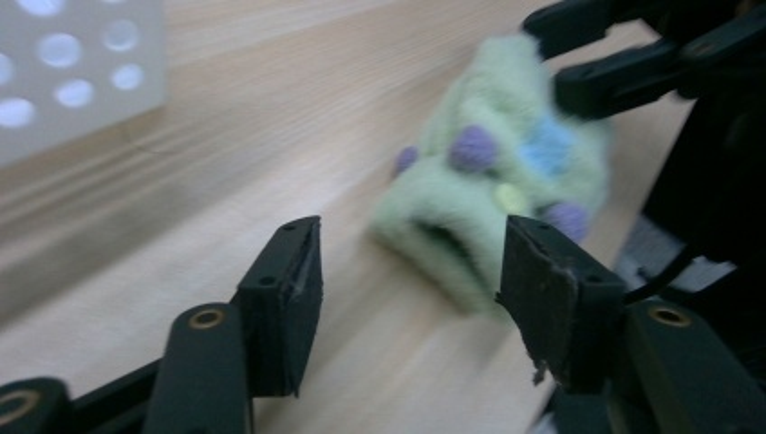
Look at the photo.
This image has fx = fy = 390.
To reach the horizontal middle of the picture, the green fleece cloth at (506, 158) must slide left.
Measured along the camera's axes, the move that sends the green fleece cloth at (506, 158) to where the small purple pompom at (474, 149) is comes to 1.2cm left, 0.2cm up and 0.5cm back.
